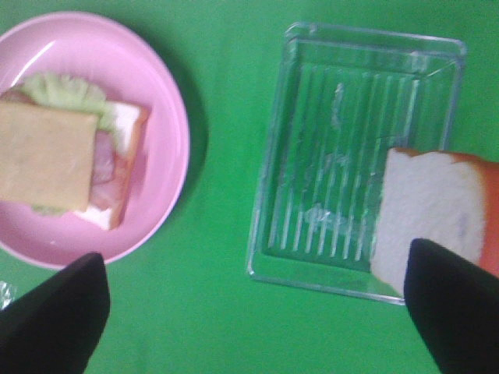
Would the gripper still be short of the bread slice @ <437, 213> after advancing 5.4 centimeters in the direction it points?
Yes.
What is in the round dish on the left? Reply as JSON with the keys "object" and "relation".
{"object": "sandwich", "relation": "in the round dish"}
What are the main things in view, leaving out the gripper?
There is a pink dish, a sandwich, a clear ridged tray and a bread-like piece with a white face and an orange-brown edge.
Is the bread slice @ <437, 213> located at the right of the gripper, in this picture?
Yes.
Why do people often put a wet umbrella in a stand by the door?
It keeps the water from dripping all over the floor.
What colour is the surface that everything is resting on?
The surface is green.
